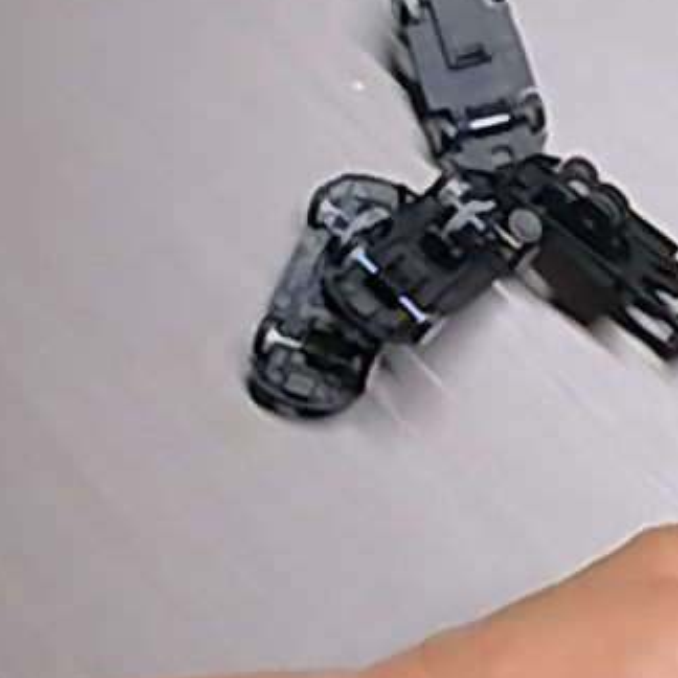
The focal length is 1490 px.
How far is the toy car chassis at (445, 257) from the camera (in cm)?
36.8
